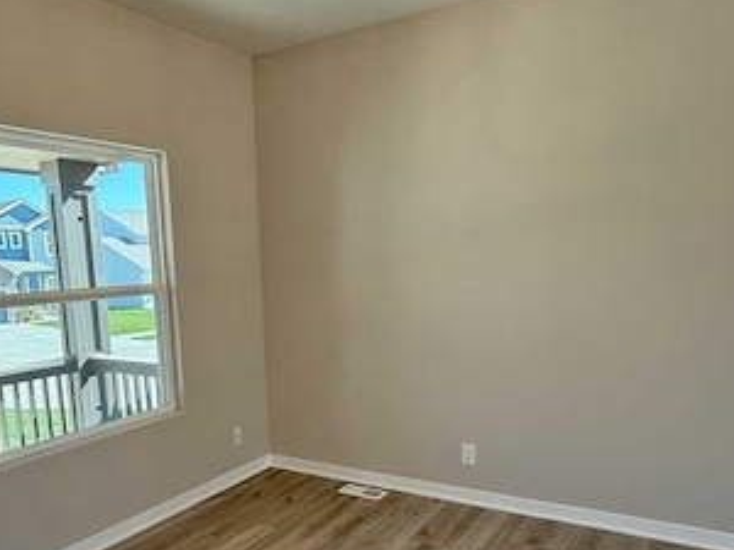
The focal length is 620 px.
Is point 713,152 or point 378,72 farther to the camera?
point 378,72

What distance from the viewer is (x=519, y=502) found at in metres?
3.47

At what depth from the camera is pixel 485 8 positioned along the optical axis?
3527 mm

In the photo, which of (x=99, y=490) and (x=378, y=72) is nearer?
(x=99, y=490)

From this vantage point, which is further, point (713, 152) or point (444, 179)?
point (444, 179)

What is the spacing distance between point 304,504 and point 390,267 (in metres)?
1.52

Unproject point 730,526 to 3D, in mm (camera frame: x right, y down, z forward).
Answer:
(1720, 1231, 3020)

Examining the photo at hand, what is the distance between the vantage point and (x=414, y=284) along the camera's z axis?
3.76 meters

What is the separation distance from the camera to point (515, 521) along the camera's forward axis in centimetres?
335

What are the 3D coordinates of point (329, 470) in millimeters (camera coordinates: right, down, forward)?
(-270, 1336, 4036)

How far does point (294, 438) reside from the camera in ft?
13.7

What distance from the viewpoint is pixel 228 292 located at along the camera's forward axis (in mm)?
3947

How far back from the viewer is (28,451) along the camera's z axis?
2659mm

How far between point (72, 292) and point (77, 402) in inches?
23.8

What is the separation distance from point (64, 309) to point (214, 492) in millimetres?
1491

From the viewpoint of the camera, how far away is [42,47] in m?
2.85

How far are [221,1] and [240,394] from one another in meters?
2.25

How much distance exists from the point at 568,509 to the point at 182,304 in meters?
2.45

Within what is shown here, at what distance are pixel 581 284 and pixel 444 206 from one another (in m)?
0.85

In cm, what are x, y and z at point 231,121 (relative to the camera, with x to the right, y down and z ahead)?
(-87, -91, 401)

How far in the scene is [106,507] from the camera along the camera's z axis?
2991 mm
